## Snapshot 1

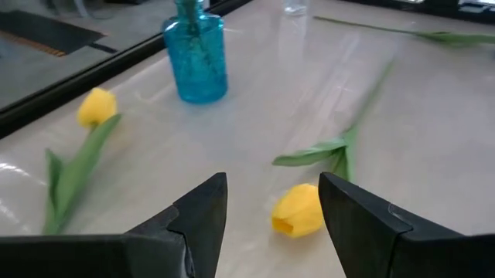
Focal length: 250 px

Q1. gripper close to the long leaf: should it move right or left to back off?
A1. right

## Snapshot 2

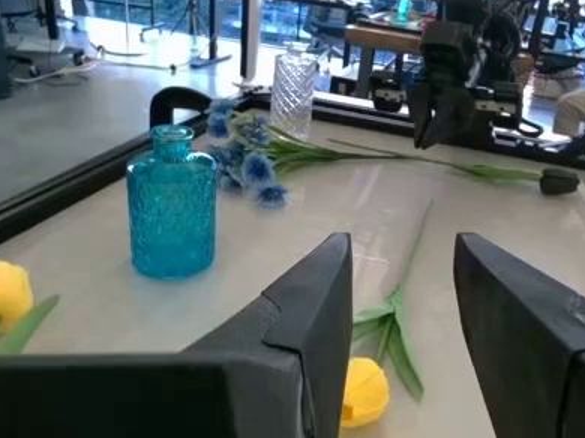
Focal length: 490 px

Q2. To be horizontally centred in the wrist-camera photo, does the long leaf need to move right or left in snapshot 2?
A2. left

